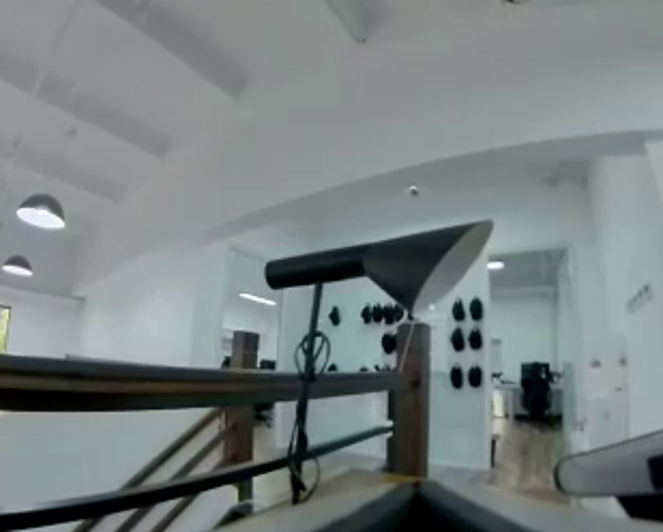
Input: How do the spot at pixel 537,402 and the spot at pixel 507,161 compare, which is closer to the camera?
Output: the spot at pixel 507,161
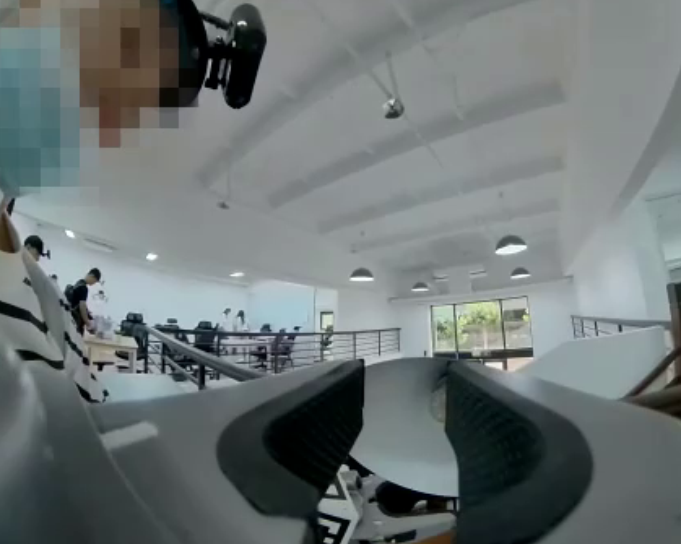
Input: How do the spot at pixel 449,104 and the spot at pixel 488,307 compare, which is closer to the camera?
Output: the spot at pixel 449,104
